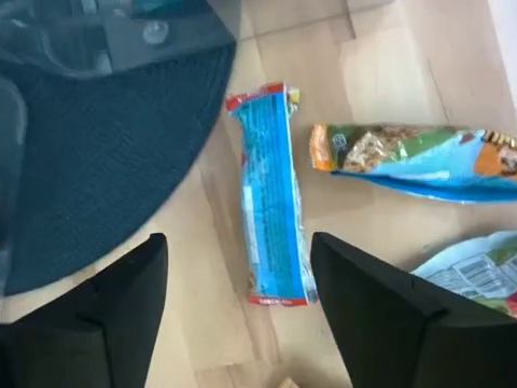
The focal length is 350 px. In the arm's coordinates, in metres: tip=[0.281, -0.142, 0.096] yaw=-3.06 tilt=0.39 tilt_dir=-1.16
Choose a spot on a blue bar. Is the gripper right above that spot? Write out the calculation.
Blue bar: pixel (273, 210)
Spot straight below the gripper: (252, 226)
Offset right in the picture ≈ 0.011 m
Offset up in the picture ≈ 0.009 m
Picture right, in the arm's axes = (cos(yaw), sin(yaw)) = (cos(-3.06), sin(-3.06)) = (-0.997, -0.082)
Picture up, in the arm's axes = (-sin(yaw), cos(yaw)) = (0.082, -0.997)
Move = offset right * picture right + offset up * picture up = 0.011 * (-0.997, -0.082) + 0.009 * (0.082, -0.997) = (-0.010, -0.010) m
New position = tip + move = (0.281, -0.142) + (-0.010, -0.010) = (0.271, -0.152) m
Length of the move = sqrt((-0.010)^2 + (-0.010)^2) = 0.014 m
Lined up (within 0.02 m)? 0.014 < 0.02, so yes
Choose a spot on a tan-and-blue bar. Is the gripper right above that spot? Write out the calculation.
Tan-and-blue bar: pixel (432, 162)
Spot straight below the gripper: (252, 226)
Offset right in the picture ≈ 0.093 m
Offset up in the picture ≈ 0.036 m
Picture right, in the arm's axes = (cos(yaw), sin(yaw)) = (cos(-3.06), sin(-3.06)) = (-0.997, -0.082)
Picture up, in the arm's axes = (-sin(yaw), cos(yaw)) = (0.082, -0.997)
Move = offset right * picture right + offset up * picture up = 0.093 * (-0.997, -0.082) + 0.036 * (0.082, -0.997) = (-0.090, -0.044) m
New position = tip + move = (0.281, -0.142) + (-0.090, -0.044) = (0.191, -0.186) m
Length of the move = sqrt((-0.090)^2 + (-0.044)^2) = 0.100 m
Lined up (within 0.02 m)? 0.100 >= 0.02, so no
